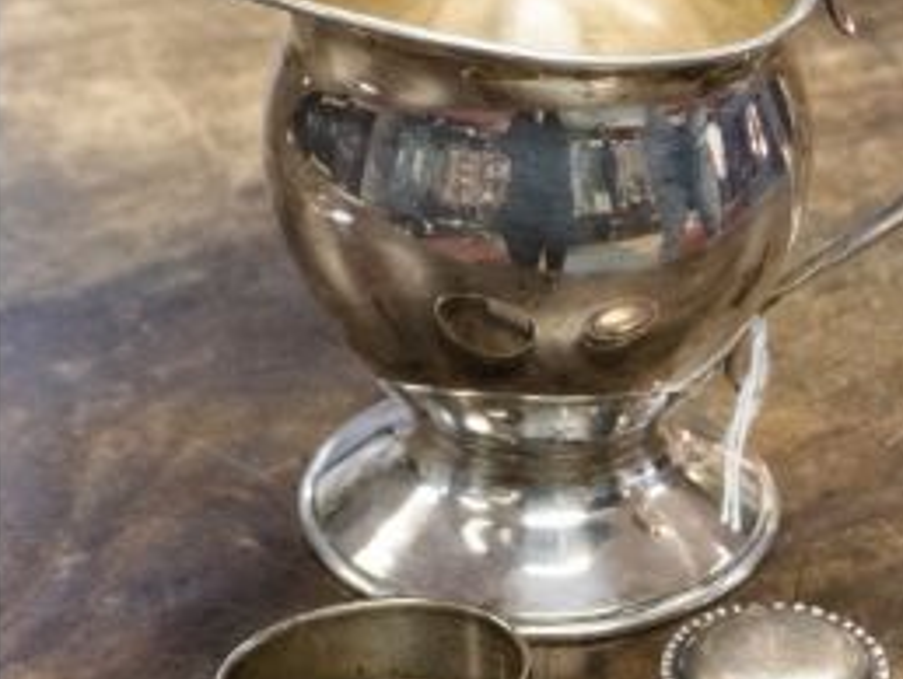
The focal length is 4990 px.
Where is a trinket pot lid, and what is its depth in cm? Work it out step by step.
Pixel: (775, 670)
Edge pixels: (663, 666), (890, 673)
Size in the image = √((890 − 663)² + (673 − 666)²) = 227 px
Physical size ≈ 2.8 cm
Depth = focal length × physical size ÷ size in the image = 4990 × 2.8 ÷ 227 = 61.6 cm
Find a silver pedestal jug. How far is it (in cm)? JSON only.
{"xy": [540, 180], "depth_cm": 61.4}
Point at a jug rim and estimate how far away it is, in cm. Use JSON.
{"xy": [484, 47], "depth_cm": 60.3}
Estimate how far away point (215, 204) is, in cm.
73.7
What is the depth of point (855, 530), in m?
0.663
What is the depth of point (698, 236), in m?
0.624
